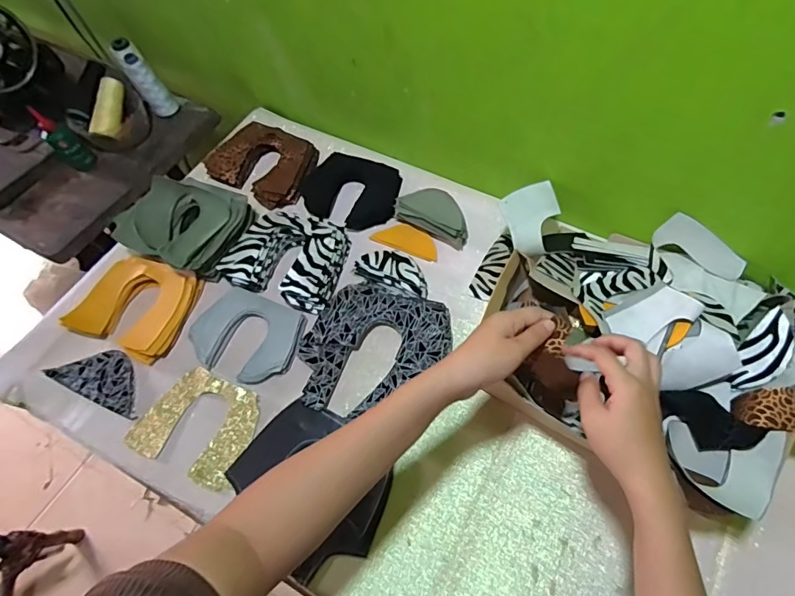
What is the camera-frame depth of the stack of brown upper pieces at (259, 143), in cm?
80.0
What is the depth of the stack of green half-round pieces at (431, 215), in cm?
72.7
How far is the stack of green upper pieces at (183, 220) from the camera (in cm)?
71.5
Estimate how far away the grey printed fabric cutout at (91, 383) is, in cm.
63.8
